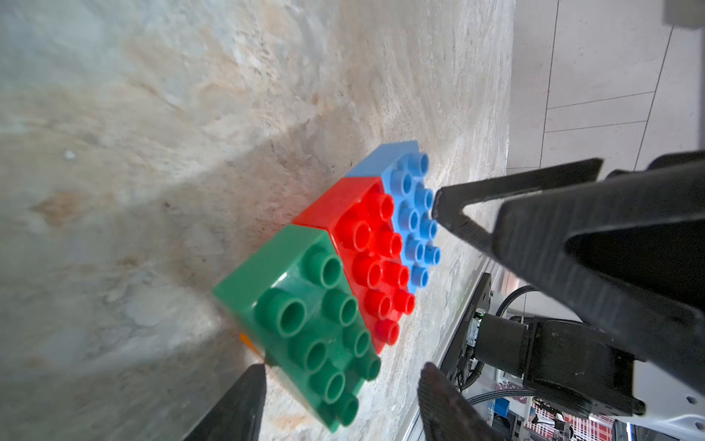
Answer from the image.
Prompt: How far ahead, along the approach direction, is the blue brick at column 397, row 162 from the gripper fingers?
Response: 0.050 m.

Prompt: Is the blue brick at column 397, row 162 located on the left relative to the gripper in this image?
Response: No.

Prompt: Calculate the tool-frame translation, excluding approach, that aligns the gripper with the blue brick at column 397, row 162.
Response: Right 0.025 m; up 0.063 m.

